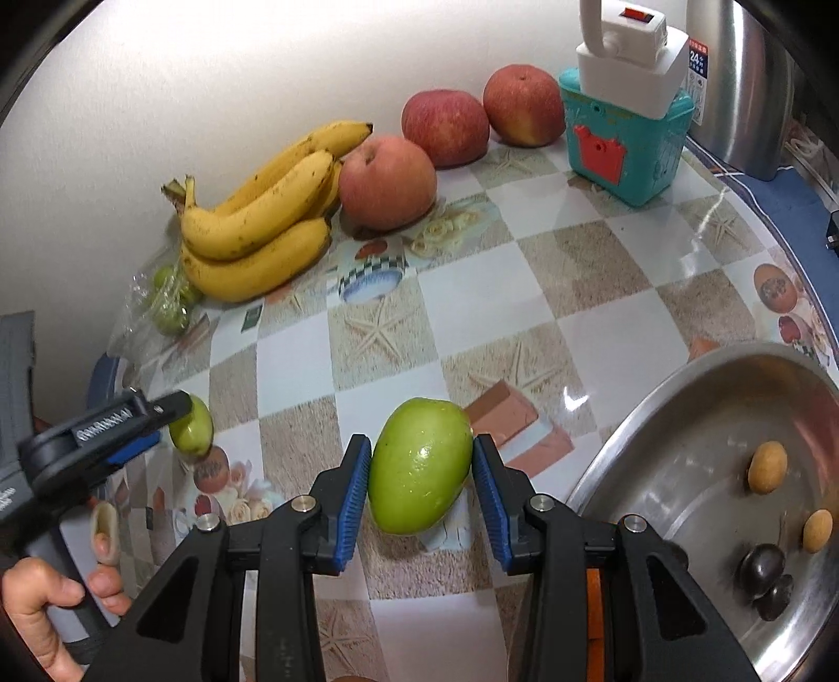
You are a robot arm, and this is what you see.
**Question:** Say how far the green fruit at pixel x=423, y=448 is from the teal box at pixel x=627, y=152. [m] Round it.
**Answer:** 0.21 m.

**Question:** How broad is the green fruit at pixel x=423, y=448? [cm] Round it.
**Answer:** 4 cm.

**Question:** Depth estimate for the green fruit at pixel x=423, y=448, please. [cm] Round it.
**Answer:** 11 cm.

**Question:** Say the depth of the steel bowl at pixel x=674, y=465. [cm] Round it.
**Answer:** 11 cm.

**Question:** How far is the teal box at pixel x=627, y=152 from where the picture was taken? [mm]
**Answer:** 136 mm.

